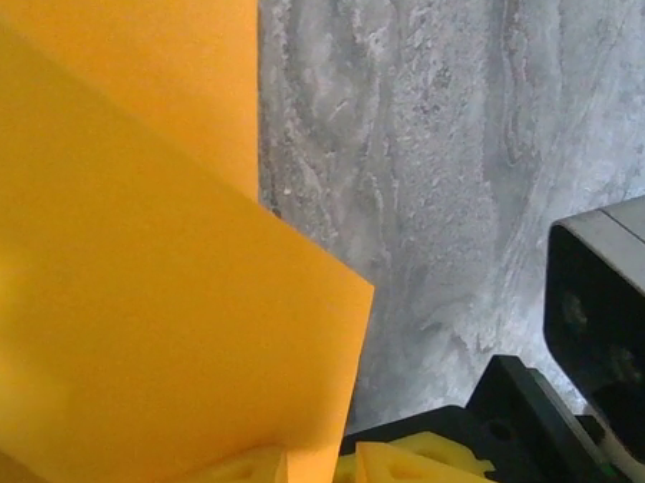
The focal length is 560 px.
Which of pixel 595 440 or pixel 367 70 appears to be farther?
pixel 595 440

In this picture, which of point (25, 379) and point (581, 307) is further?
point (581, 307)

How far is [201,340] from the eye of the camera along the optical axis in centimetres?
7.2

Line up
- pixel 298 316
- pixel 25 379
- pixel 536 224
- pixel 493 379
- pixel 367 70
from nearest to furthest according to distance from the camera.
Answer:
pixel 25 379
pixel 298 316
pixel 367 70
pixel 493 379
pixel 536 224

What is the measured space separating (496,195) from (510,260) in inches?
2.51

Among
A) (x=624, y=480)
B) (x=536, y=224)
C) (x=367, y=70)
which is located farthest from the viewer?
(x=536, y=224)

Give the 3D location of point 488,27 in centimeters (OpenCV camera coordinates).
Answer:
(4.6, -6.0, 16.1)

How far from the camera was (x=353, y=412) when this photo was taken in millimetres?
169

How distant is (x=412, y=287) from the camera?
0.175 meters

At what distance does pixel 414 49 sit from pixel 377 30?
0.060 ft

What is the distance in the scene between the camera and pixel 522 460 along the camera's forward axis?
0.141 metres

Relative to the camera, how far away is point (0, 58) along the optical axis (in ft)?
0.159

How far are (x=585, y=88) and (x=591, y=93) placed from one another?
0.019 metres

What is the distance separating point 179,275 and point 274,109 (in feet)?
0.132

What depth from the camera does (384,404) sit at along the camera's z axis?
0.617ft

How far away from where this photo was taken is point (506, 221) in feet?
0.787

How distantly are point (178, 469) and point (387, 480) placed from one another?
0.029 meters

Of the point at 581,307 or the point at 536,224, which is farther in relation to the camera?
the point at 536,224

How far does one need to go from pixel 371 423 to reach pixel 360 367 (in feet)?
0.108

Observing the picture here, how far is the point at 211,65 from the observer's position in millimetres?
73

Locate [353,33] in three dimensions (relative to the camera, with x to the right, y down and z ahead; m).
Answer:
(0.006, -0.040, 0.109)

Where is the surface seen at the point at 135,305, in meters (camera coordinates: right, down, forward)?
(-0.022, 0.008, 0.066)

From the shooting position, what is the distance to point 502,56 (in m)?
0.176
